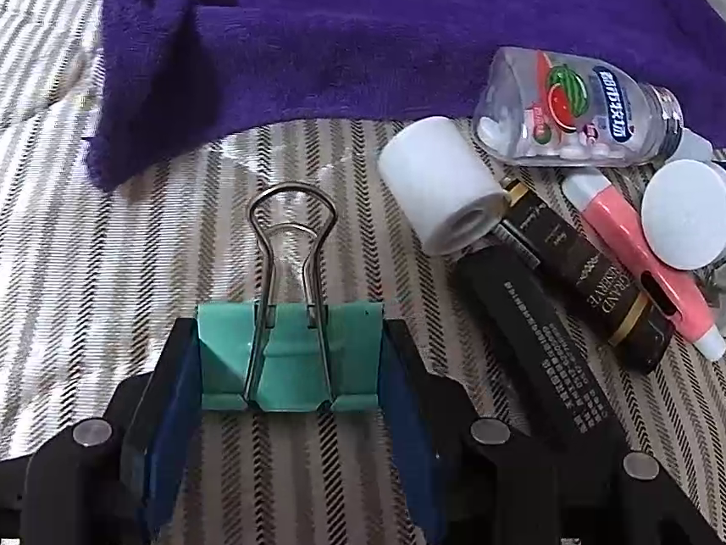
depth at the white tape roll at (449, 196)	13.5 centimeters
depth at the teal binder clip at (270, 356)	11.1 centimeters
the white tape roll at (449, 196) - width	2.7 centimeters
